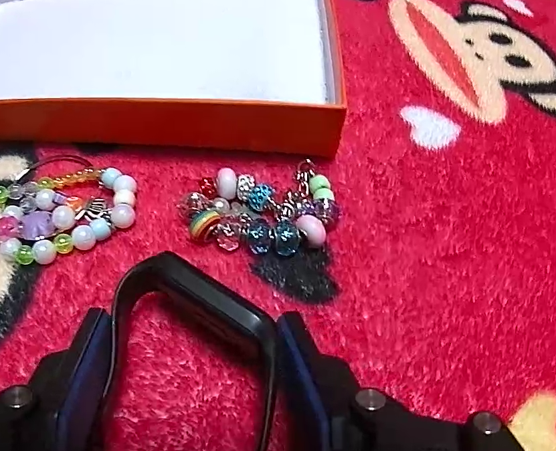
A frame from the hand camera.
Give me the depth of the surface at (x=36, y=180). A rough figure will do.
Depth: 17 centimeters.
Tell me the distance from the camera to the surface at (x=41, y=105). A rough figure will do.
16 centimeters from the camera.
What distance separates the surface at (x=483, y=257) from the camera? A rough figure will do.
Approximately 15 centimeters.
Guess how far the surface at (x=494, y=272) is from the lens. A rough figure will do.
It's 15 centimeters away.
Estimate depth: the surface at (x=37, y=66). A rough figure will do.
About 22 centimeters from the camera.
I need to know if the surface at (x=35, y=339) is closer than 9.5 centimeters to the camera. Write 1 for yes and 0 for no.
0
i need the depth for the surface at (x=132, y=284)
A rough figure will do.
I'd estimate 12 centimeters.
